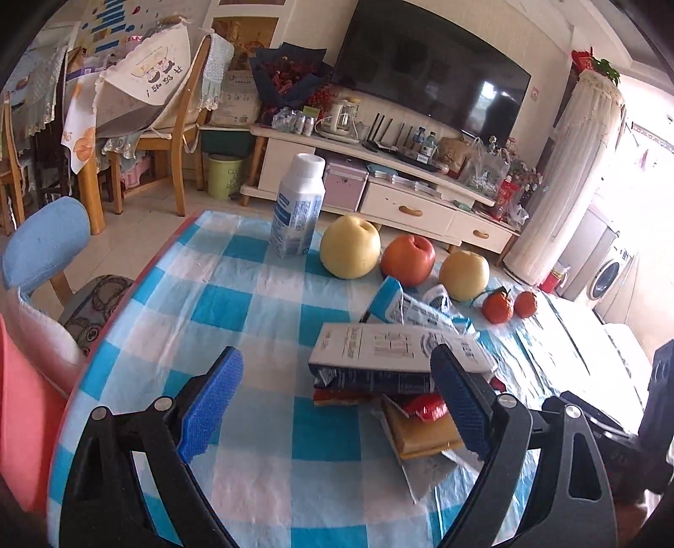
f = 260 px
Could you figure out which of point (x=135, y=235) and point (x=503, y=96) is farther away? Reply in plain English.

It would be point (x=503, y=96).

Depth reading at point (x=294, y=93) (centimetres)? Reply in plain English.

It's about 103.1 cm away.

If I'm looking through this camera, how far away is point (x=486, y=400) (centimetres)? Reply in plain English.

Somewhere near 6.6 cm.

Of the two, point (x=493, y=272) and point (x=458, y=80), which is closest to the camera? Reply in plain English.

point (x=458, y=80)

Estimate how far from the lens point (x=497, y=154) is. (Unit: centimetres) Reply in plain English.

Depth: 122.7 cm.

